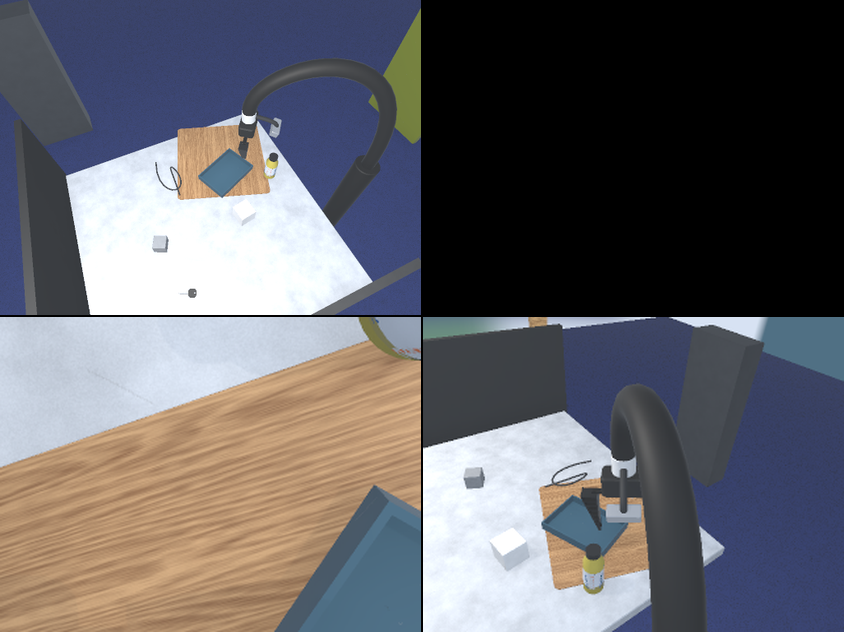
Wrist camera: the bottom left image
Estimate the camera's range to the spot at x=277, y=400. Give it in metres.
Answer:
Depth: 0.185 m.
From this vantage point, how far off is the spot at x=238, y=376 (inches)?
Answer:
Its depth is about 7.3 in.
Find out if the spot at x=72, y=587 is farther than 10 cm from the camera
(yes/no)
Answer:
Yes
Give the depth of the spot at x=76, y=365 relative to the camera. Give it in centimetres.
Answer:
Roughly 19.0 cm.
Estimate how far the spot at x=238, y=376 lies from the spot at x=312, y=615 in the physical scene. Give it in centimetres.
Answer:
8.8 cm or so.
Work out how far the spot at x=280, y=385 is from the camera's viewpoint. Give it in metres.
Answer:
Approximately 0.184 m.
